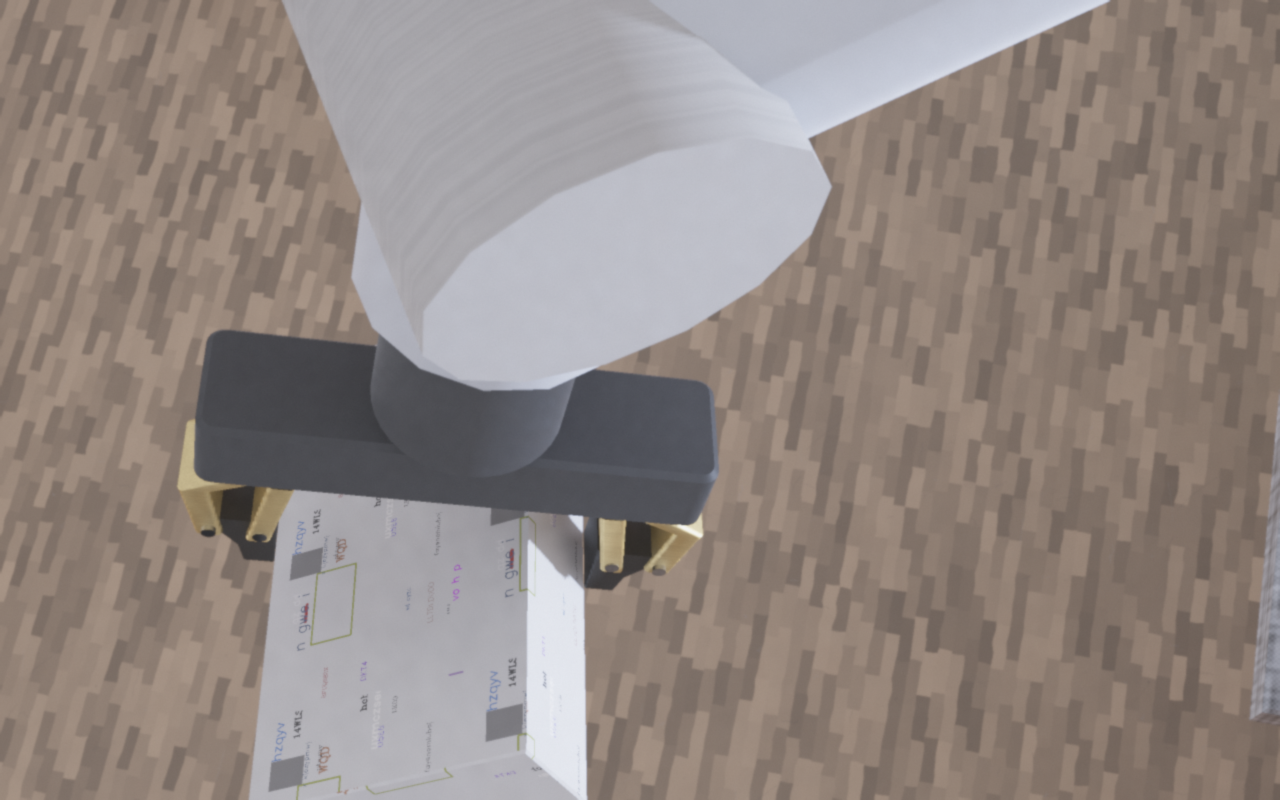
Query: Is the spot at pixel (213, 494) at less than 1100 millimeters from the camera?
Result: Yes
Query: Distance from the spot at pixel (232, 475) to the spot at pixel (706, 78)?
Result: About 206 millimeters
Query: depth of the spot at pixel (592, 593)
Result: About 1870 millimeters
